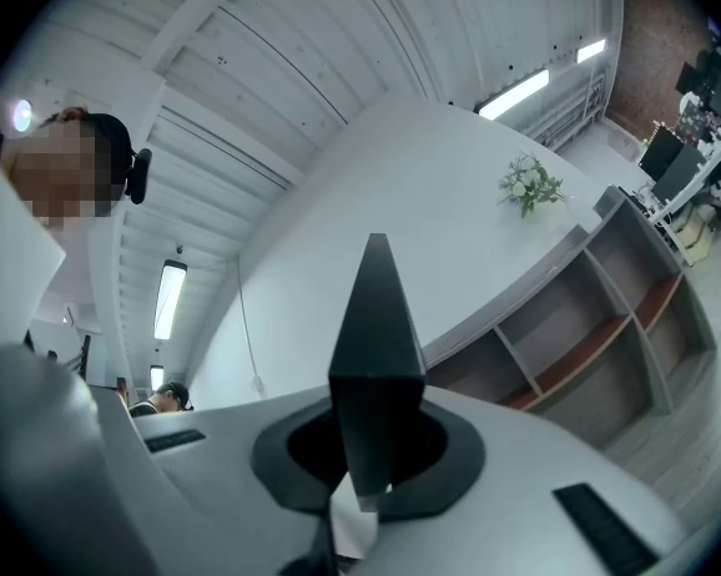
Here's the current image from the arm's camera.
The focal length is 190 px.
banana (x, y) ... No banana in this image.
